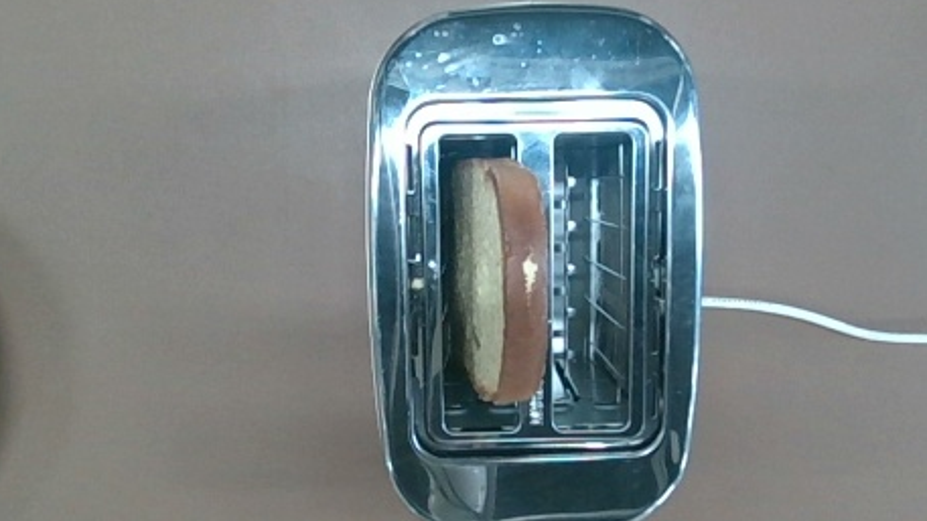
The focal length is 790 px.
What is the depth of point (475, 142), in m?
0.367
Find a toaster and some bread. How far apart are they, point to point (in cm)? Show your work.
Toaster: at (575, 92), depth ≈ 34.9 cm
Bread: at (502, 260), depth ≈ 31.0 cm
Difference in the image plane ≈ 8.4 cm
Depth difference = 34.9 − 31.0 = 3.9 cm
Distance = √(difference in the image plane² + depth difference²) = √(8.4² + 3.9²) = 9.3 cm
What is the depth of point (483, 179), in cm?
33.8
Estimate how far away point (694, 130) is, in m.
0.355
